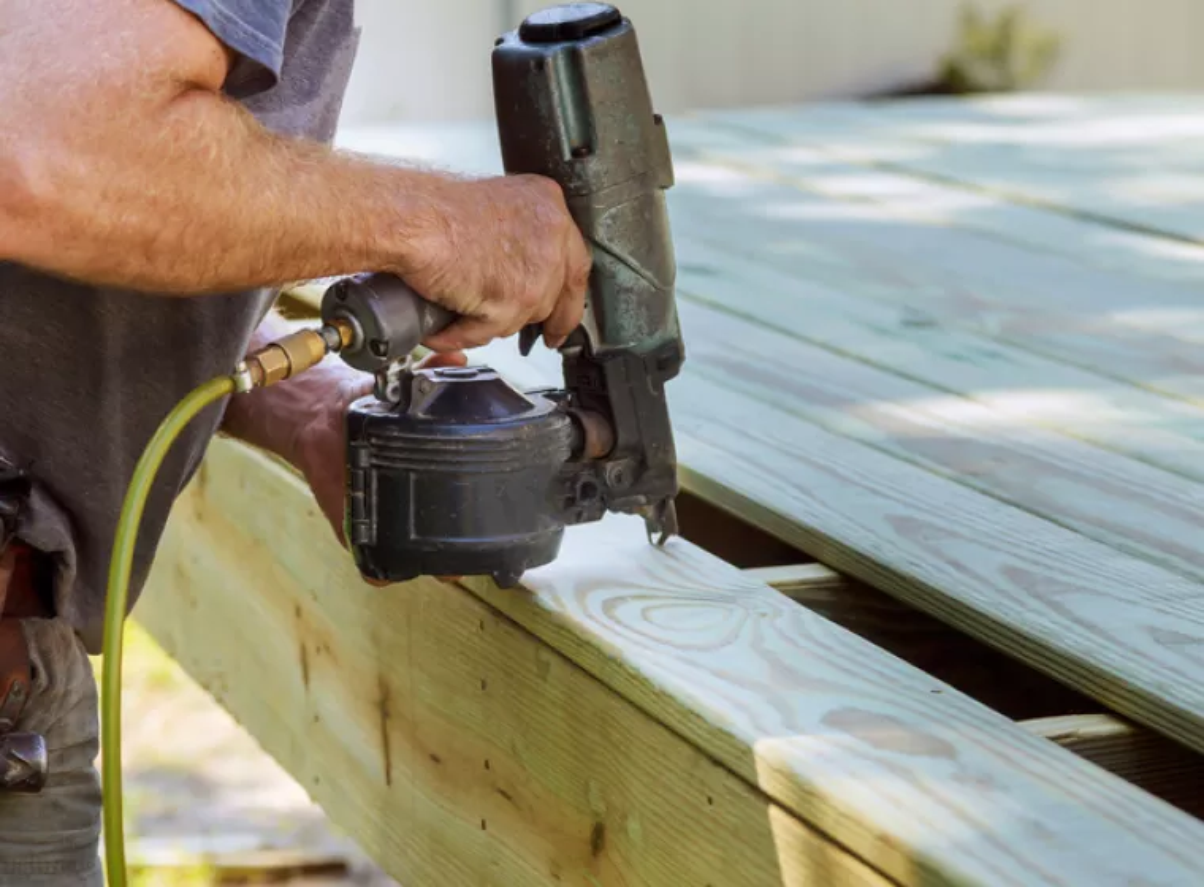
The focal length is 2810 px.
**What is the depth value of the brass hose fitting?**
5.3 feet

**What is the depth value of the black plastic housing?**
5.4 feet

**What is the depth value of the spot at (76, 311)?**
5.8 feet

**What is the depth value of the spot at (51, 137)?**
4.7 feet

